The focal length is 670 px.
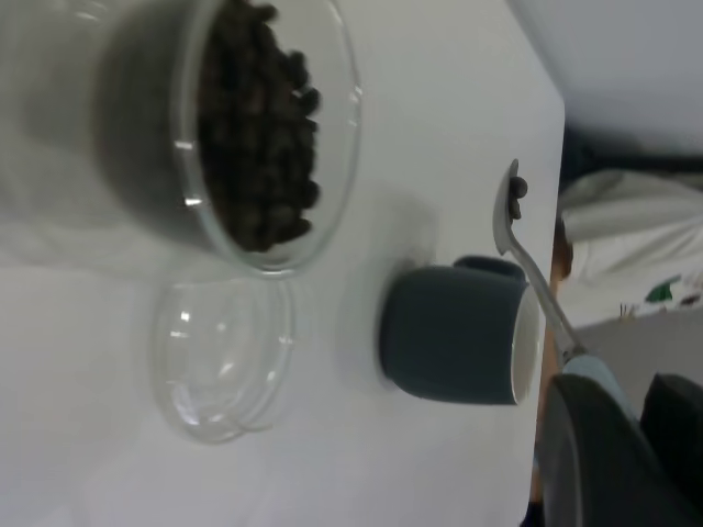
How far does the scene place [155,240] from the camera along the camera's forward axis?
0.260m

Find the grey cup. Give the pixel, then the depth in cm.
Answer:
[456,336], 42.0 cm

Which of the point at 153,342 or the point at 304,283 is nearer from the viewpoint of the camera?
the point at 153,342

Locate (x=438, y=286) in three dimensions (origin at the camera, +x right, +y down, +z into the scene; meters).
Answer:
(0.052, 0.010, 0.441)

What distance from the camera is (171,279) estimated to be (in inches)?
10.59

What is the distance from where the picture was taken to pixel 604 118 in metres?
1.021

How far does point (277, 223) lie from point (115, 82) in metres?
0.057

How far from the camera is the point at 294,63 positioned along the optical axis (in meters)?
0.214

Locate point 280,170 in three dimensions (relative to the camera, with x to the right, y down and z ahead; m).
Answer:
(-0.024, -0.031, 0.205)

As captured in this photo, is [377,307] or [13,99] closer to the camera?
[13,99]

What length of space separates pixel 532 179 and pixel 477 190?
0.229 m

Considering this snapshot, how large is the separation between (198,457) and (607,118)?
2.978 feet

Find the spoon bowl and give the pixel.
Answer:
(502, 222)

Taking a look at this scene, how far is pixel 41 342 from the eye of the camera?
0.219 m

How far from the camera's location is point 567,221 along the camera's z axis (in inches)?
46.39

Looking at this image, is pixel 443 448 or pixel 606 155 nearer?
pixel 443 448

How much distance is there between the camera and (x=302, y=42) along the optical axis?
22.1cm

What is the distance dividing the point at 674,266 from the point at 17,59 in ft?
4.145

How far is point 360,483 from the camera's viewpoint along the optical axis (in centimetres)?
44.2
